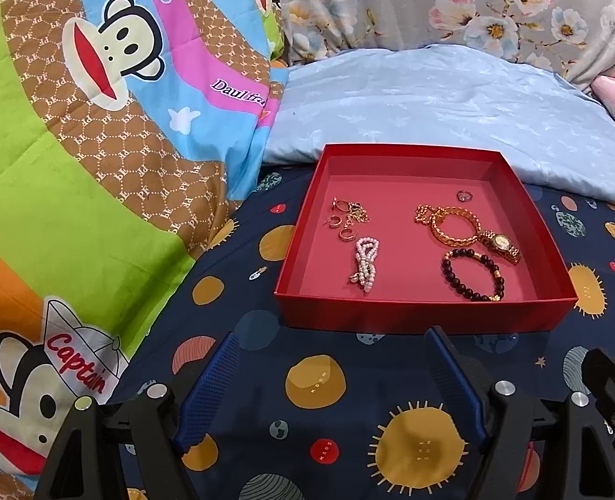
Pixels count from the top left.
Prompt: The spot at pixel [180, 253] is it farther from camera than the spot at pixel [514, 130]? (Y/N)
Response: N.

Prompt: what is distance of the spot at pixel [210, 119] to the camera
Give it in metres. Answer in a sentence.
Response: In camera coordinates, the spot at pixel [210, 119] has a depth of 0.417 m.

Prompt: Which has the larger depth value, the spot at pixel [368, 488] or the spot at pixel [564, 225]? Answer in a sentence.
Response: Comparing how far the spot at pixel [368, 488] and the spot at pixel [564, 225] are from the camera, the farther is the spot at pixel [564, 225].

Prompt: Which is further off, the spot at pixel [455, 339] or the spot at pixel [265, 301]? Answer in a sentence.
Response: Of the spot at pixel [455, 339] and the spot at pixel [265, 301], the camera is farther from the spot at pixel [265, 301].

Prompt: The spot at pixel [265, 301] and the spot at pixel [455, 339]: distance? Give it in metres. Answer in a sentence.
Response: A straight line from the spot at pixel [265, 301] to the spot at pixel [455, 339] would be 0.169 m long.

